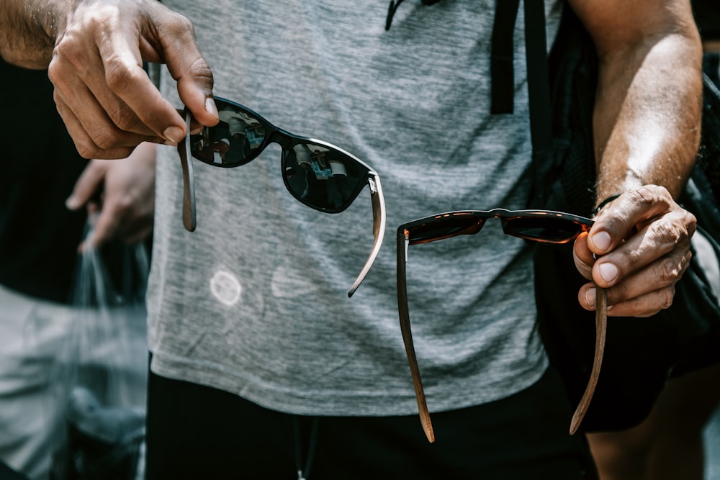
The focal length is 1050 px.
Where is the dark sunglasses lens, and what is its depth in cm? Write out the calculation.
Location: (322, 176)
Edge pixels: (283, 159), (359, 191)
Size in pixels = sqrt((359 - 283)^2 + (191 - 159)^2) = 82 px
Physical size: about 6.0 cm
Distance = focal length * physical size / size in pixels = 1050 * 6.0 / 82 = 76.8 cm
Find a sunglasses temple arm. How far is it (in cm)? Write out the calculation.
Location: (410, 337)
Edge pixels: (398, 231), (431, 442)
Size in pixels = sqrt((431 - 398)^2 + (442 - 231)^2) = 214 px
Physical size: about 14.3 cm
Distance = focal length * physical size / size in pixels = 1050 * 14.3 / 214 = 70.2 cm
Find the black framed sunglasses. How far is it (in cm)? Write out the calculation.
Location: (470, 226)
Edge pixels: (401, 327), (582, 217)
Size in pixels = sqrt((582 - 401)^2 + (327 - 217)^2) = 212 px
Physical size: about 14.3 cm
Distance = focal length * physical size / size in pixels = 1050 * 14.3 / 212 = 70.8 cm
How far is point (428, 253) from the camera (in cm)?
87.5
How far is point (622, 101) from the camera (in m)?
0.870
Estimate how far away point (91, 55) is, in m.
0.678
